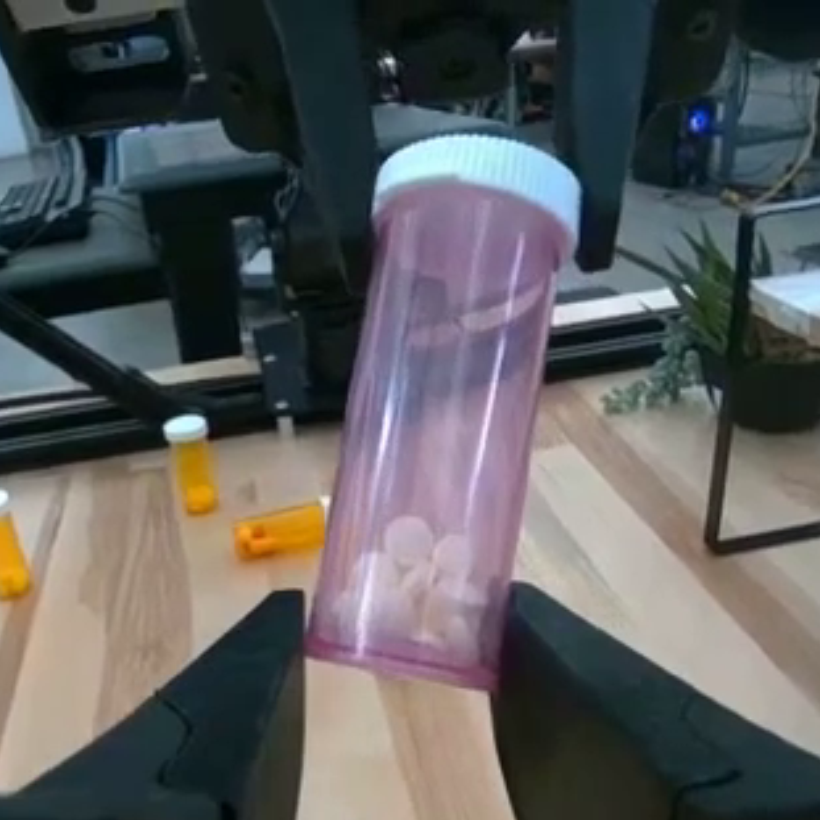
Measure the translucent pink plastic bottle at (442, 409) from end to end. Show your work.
Real size ~ 6.5 cm
Endpoints: (398, 677), (488, 136)
Size in pixels = sqrt((488 - 398)**2 + (677 - 136)**2) = 548 px
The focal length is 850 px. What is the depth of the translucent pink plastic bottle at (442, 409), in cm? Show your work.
Distance = focal length * real size / size in pixels = 850 * 6.5 / 548 = 10.1 cm
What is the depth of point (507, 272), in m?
0.10
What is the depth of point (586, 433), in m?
0.60
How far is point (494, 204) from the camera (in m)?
0.10
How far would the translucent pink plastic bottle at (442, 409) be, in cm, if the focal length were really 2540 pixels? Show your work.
Distance = focal length * real size / size in pixels = 2540 * 6.5 / 548 = 30.1 cm
